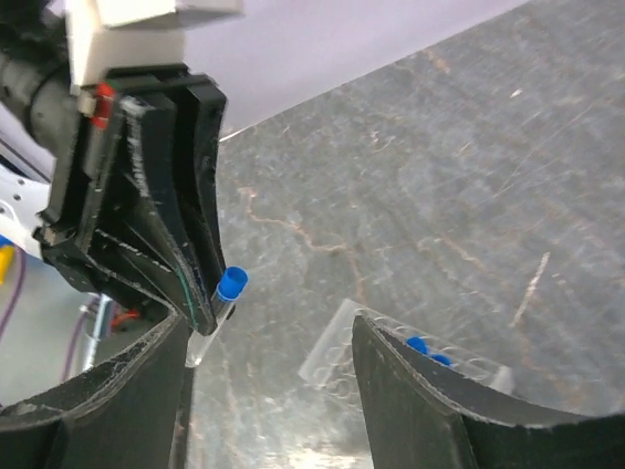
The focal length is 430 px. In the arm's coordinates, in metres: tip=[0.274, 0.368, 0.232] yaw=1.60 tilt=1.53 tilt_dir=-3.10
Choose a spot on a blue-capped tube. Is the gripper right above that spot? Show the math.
Blue-capped tube: pixel (235, 279)
Spot straight below the gripper: (397, 465)
Offset right in the picture: about -0.035 m
Offset up in the picture: about 0.055 m
Picture right, in the arm's axes = (cos(yaw), sin(yaw)) = (cos(1.60), sin(1.60)) = (-0.029, 1.000)
Picture up, in the arm's axes = (-sin(yaw), cos(yaw)) = (-1.000, -0.029)
Move = offset right * picture right + offset up * picture up = -0.035 * (-0.029, 1.000) + 0.055 * (-1.000, -0.029) = (-0.054, -0.037) m
Goal = tip + move = (0.274, 0.368) + (-0.054, -0.037) = (0.220, 0.331) m
Distance to move = sqrt((-0.054)^2 + (-0.037)^2) = 0.065 m
Lined up (within 0.02 m)? 0.065 >= 0.02, so no
